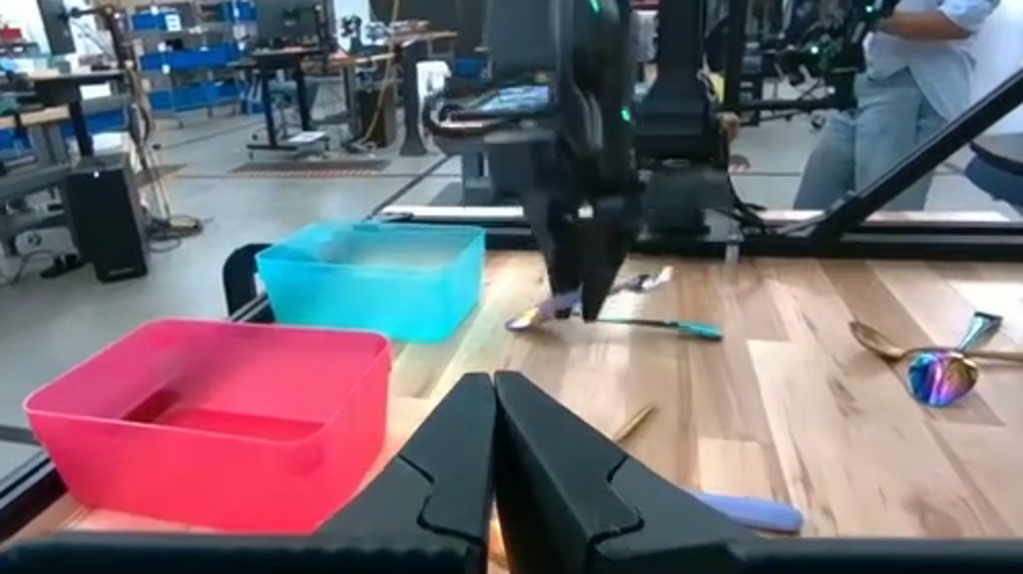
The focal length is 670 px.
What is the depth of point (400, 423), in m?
0.446
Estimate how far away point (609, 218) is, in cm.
42.8
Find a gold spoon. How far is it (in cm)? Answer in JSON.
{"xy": [876, 343], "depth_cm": 49.1}
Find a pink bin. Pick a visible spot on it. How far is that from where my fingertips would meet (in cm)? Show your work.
Where the fingertips would meet: at (498, 404), depth ~ 11.0 cm
Pink bin: at (193, 449), depth ~ 34.7 cm
Ahead = object depth - fingertip depth = 34.7 - 11.0 = 23.7 cm
Right of the fingertips ~ -13.8 cm
Down from the fingertips ~ 6.6 cm
Distance = sqrt(ahead**2 + right**2 + down**2) = sqrt(23.7**2 + (-13.8)**2 + 6.6**2) = 28.2 cm
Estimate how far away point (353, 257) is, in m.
0.691
